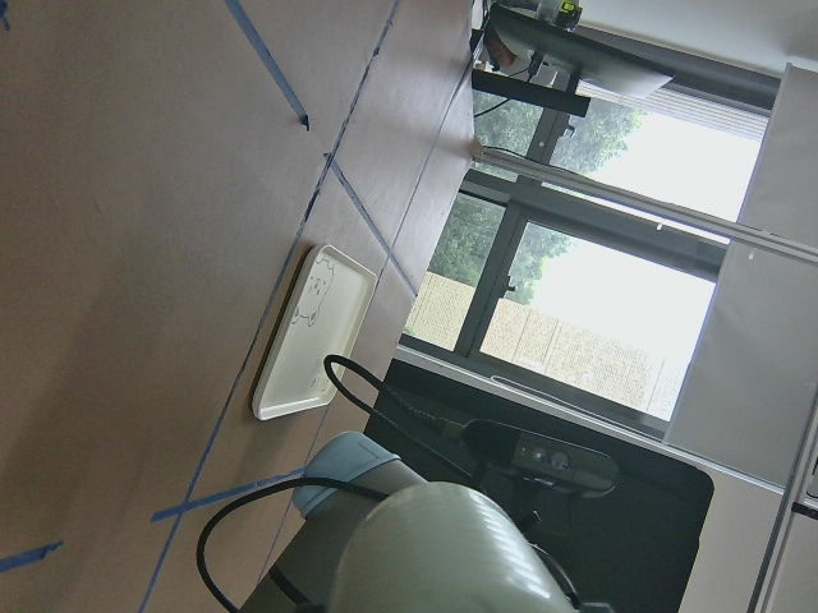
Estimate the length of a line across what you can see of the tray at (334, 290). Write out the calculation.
Real size ≈ 22.3 cm
Edge pixels: (286, 412), (347, 255)
Size in pixels = √((347 - 286)² + (412 - 255)²) = 168 px
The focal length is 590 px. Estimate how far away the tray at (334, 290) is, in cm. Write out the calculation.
Distance from the camera = focal length · real size / size in pixels = 590 · 22.3 / 168 = 78.3 cm
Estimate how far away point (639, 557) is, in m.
1.989
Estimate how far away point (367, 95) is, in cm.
68.9
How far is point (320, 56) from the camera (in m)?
0.545
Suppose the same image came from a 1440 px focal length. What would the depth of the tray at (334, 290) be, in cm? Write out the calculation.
Distance from the camera = focal length · real size / size in pixels = 1440 · 22.3 / 168 = 191.1 cm
